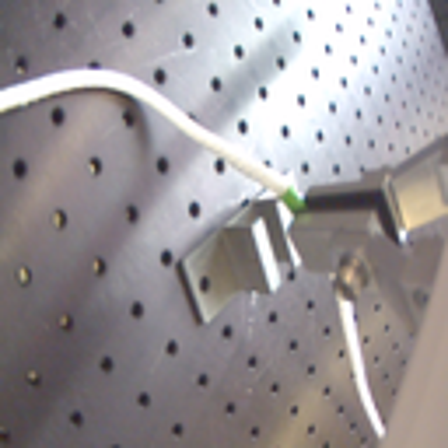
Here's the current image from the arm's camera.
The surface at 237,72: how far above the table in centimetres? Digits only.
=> 0.0
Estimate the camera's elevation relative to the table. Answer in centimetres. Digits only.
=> 16.1
